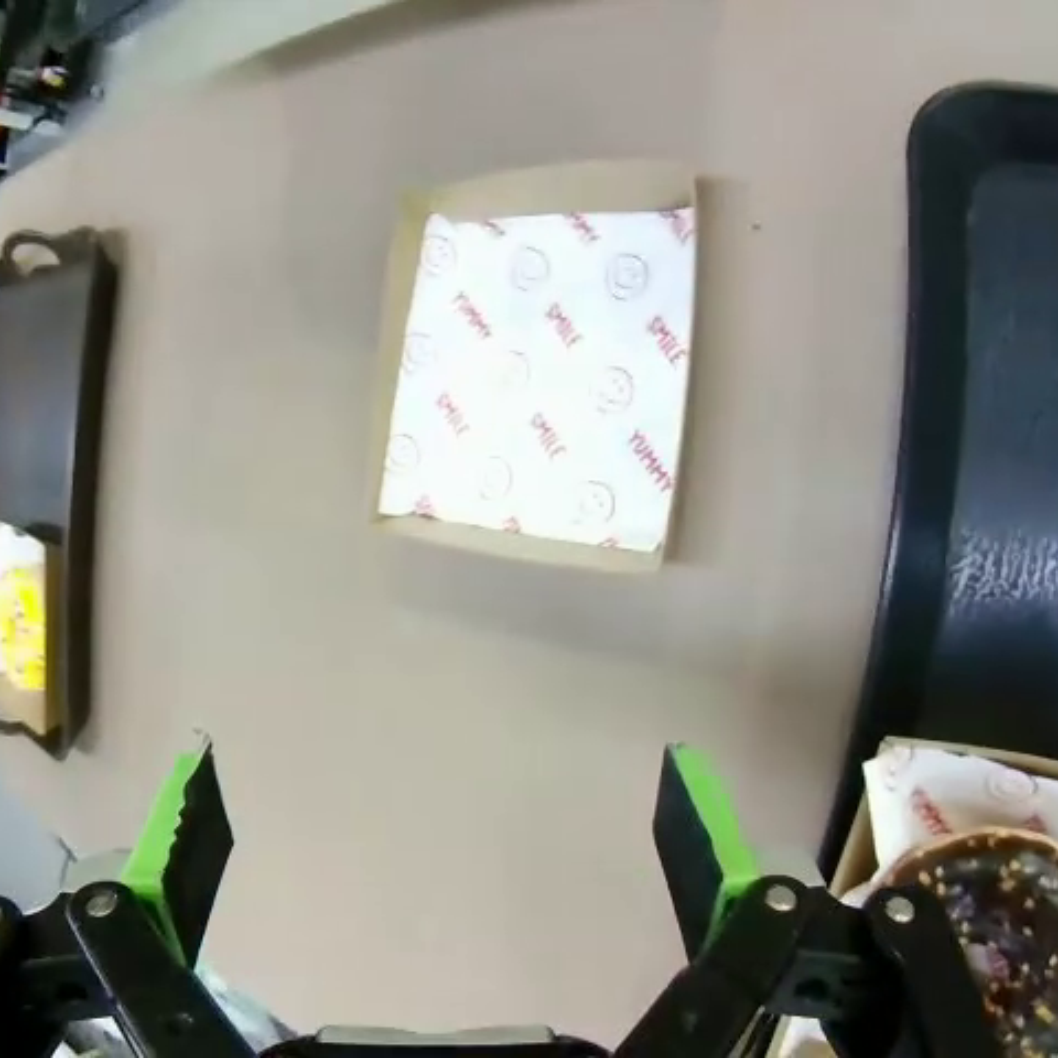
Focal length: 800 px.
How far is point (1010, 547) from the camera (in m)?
0.202
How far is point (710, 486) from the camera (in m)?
0.272
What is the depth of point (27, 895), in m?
2.657
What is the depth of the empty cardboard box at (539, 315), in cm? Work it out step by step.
Physical size ≈ 15.9 cm
Opposite edges: (519, 559), (552, 166)
Size in the image = √((552 - 519)² + (559 - 166)²) = 394 px
Depth = focal length · physical size / size in the image = 800 · 15.9 / 394 = 32.3 cm
